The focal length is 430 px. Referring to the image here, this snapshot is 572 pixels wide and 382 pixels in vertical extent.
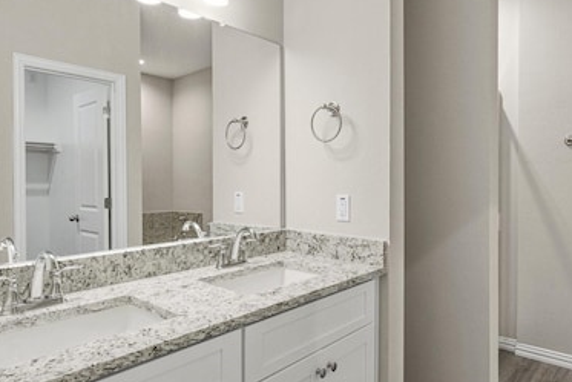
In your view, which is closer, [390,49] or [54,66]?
[54,66]

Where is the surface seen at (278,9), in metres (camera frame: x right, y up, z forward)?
(-0.03, 0.85, 2.02)

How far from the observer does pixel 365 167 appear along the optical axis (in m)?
1.75

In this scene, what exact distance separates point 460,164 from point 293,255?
0.92 meters

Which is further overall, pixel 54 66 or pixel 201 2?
pixel 201 2

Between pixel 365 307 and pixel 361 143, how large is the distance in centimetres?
65

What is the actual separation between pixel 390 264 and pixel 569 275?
1.64 metres

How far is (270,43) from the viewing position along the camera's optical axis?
2.01 m

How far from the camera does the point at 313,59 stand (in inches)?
75.5

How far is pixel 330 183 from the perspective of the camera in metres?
1.87

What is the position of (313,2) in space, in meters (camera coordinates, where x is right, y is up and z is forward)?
(0.13, 0.85, 1.92)

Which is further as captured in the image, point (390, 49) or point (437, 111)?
point (437, 111)

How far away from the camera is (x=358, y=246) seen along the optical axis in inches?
69.3

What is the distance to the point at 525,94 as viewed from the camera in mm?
2752

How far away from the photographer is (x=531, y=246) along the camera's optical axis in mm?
2757

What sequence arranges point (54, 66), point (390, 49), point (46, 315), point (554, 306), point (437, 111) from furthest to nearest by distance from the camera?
1. point (554, 306)
2. point (437, 111)
3. point (390, 49)
4. point (54, 66)
5. point (46, 315)

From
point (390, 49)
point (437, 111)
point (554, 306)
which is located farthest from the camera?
point (554, 306)

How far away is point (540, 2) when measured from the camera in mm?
2668

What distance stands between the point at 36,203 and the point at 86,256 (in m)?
0.22

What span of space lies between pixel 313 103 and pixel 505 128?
1.67 m

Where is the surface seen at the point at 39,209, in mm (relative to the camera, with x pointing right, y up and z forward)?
(-735, -53, 1341)

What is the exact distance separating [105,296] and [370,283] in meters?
0.92

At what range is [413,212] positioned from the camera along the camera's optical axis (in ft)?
7.35
